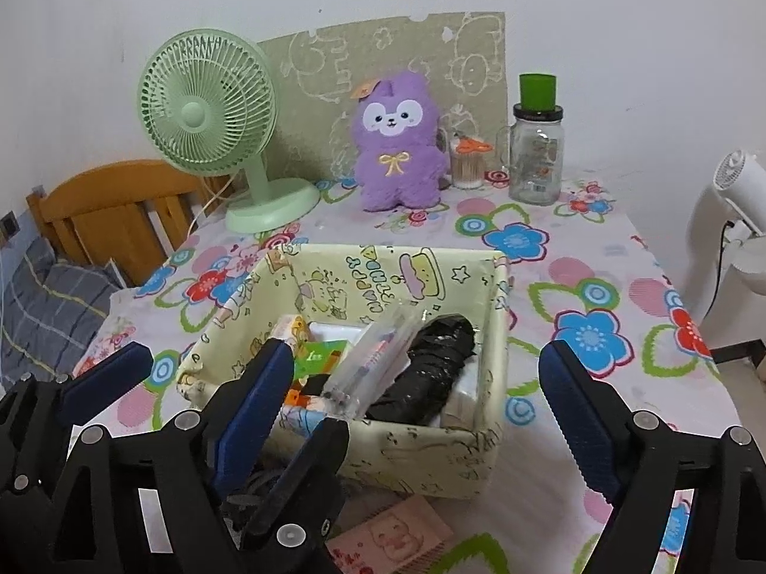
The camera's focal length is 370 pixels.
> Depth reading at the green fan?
384 millimeters
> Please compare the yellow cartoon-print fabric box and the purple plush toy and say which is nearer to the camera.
the yellow cartoon-print fabric box
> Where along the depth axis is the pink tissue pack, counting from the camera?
181 millimeters
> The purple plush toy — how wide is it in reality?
121 millimeters
